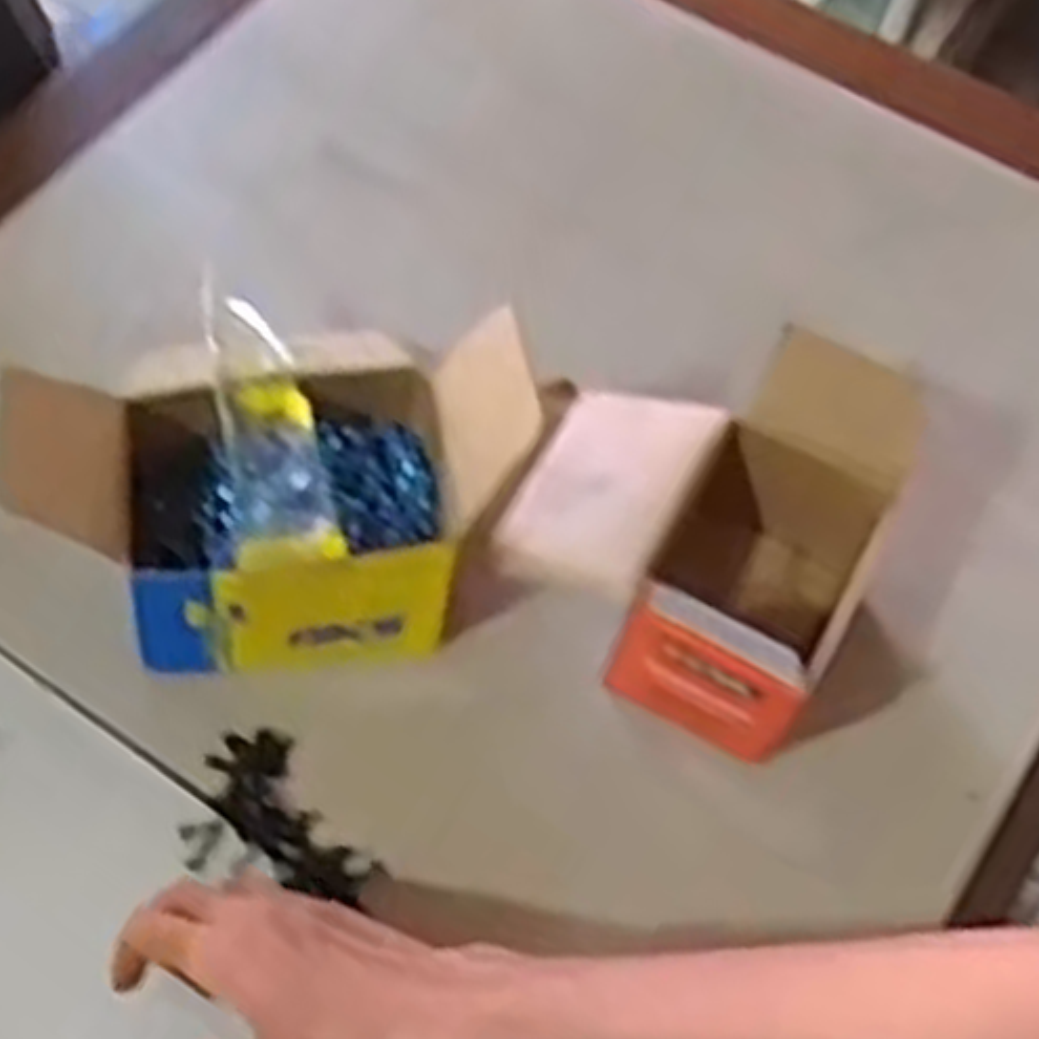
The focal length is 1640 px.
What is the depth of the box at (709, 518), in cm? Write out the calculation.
Opposite edges: (807, 329), (612, 691)
Actual size ≈ 19.2 cm
Size in the image = √((807 − 612)² + (691 − 329)²) = 411 px
Depth = focal length × actual size ÷ size in the image = 1640 × 19.2 ÷ 411 = 76.6 cm
